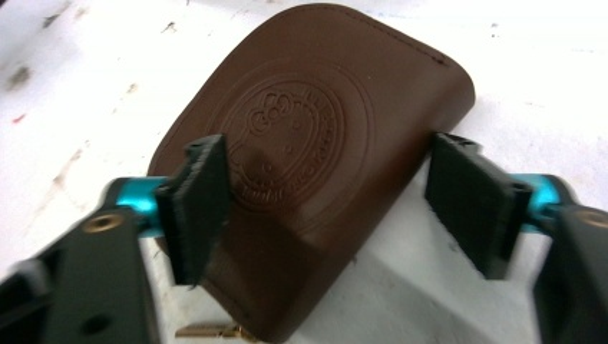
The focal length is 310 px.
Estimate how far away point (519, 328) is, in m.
0.082
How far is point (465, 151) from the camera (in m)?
0.079
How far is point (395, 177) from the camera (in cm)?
9.0
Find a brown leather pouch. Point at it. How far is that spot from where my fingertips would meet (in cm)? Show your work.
Where the fingertips would meet: pixel (328, 189), depth ~ 11.2 cm
Brown leather pouch: pixel (330, 95), depth ~ 10.0 cm
Ahead = object depth - fingertip depth = 10.0 - 11.2 = -1.2 cm
Right of the fingertips ~ 0.0 cm
Down from the fingertips ~ -3.1 cm
Distance = sqrt(ahead**2 + right**2 + down**2) = sqrt((-1.2)**2 + 0.0**2 + (-3.1)**2) = 3.3 cm
